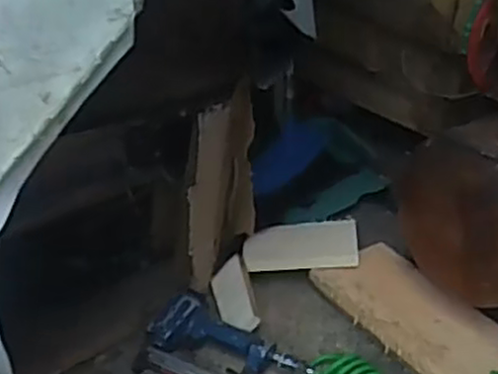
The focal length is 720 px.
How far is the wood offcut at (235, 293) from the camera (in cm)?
105.0
